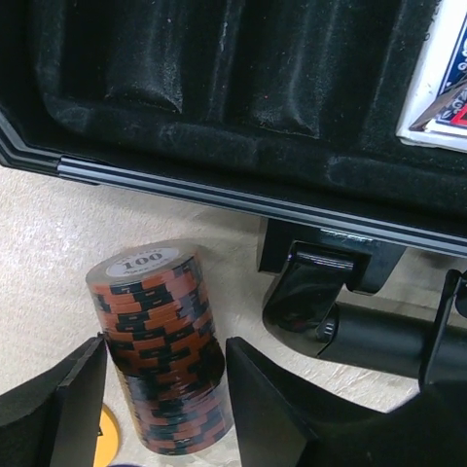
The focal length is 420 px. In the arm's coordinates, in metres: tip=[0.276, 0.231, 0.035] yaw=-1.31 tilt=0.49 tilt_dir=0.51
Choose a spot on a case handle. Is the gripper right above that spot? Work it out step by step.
Case handle: pixel (377, 336)
Where the gripper would land: (166, 342)
Offset right in the image ≈ 0.072 m
Offset up in the image ≈ 0.002 m
Image right, in the arm's axes = (cos(yaw), sin(yaw)) = (cos(-1.31), sin(-1.31)) = (0.258, -0.966)
Image up, in the arm's axes = (-sin(yaw), cos(yaw)) = (0.966, 0.258)
Move = offset right × image right + offset up × image up = 0.072 × (0.258, -0.966) + 0.002 × (0.966, 0.258) = (0.021, -0.069) m
Target = tip + move = (0.276, 0.231) + (0.021, -0.069) = (0.297, 0.162) m
Length of the move = √(0.021² + (-0.069)²) = 0.072 m
Lined up (within 0.02 m)? 0.072 ≥ 0.02, so no
